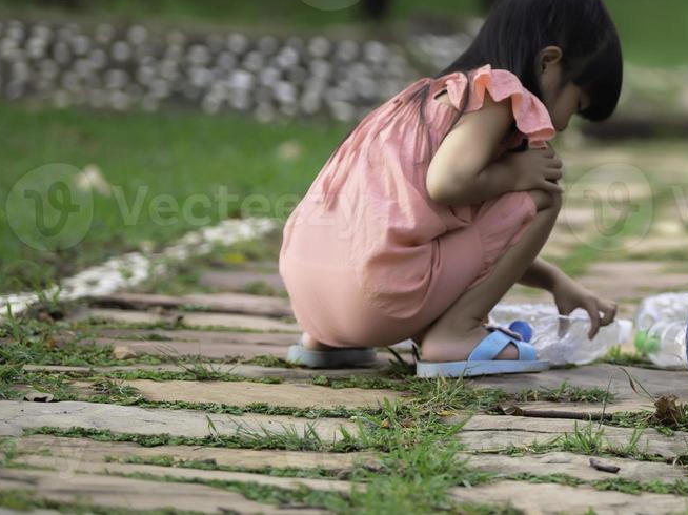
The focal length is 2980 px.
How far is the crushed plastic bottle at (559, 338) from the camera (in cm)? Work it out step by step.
Edge pixels: (491, 311), (630, 338)
True span ≈ 34.4 cm
Span in pixels = √((630 - 491)² + (338 - 311)²) = 142 px
Depth = focal length × true span / span in pixels = 2980 × 34.4 / 142 = 721.9 cm
